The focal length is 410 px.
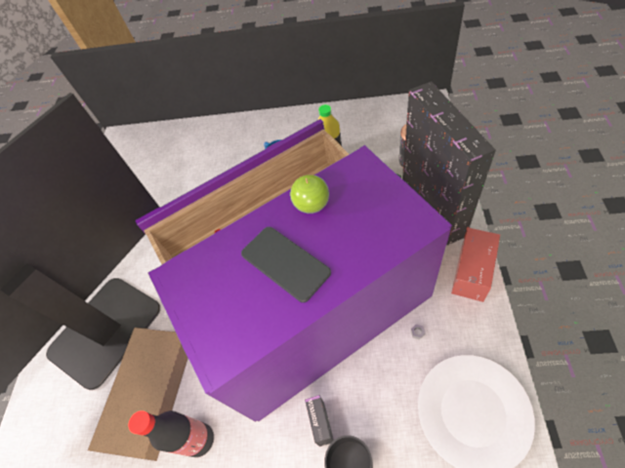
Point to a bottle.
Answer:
[174, 433]

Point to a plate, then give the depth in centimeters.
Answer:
(476, 413), 73.8 centimeters

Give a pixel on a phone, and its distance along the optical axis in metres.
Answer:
(286, 264), 0.645 metres

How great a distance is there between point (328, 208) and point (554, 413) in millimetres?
1343

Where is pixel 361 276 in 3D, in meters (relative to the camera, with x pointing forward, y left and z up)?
(0.626, -0.076, -0.065)

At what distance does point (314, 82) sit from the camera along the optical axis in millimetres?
1184

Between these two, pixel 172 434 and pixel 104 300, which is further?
pixel 104 300

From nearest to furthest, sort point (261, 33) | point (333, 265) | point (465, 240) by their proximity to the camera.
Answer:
point (333, 265) → point (465, 240) → point (261, 33)

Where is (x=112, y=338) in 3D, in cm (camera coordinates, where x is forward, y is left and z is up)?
(91.4, 43.5, -22.9)

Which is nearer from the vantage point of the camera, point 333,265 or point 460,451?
point 333,265

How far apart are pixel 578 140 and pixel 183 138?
6.537 ft

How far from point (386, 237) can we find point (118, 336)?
0.639 meters

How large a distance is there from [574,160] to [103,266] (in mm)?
2173

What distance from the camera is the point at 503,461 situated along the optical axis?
2.244 feet

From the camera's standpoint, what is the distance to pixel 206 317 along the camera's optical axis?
626 millimetres

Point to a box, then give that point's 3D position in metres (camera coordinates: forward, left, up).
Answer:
(444, 158), at (0.775, -0.253, 0.144)

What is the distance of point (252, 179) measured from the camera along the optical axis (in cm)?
83.0

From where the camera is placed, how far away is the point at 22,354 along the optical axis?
0.777 meters

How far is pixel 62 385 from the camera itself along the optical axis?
0.883 m

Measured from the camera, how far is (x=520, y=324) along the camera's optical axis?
5.425 ft

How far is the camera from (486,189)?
2025 mm
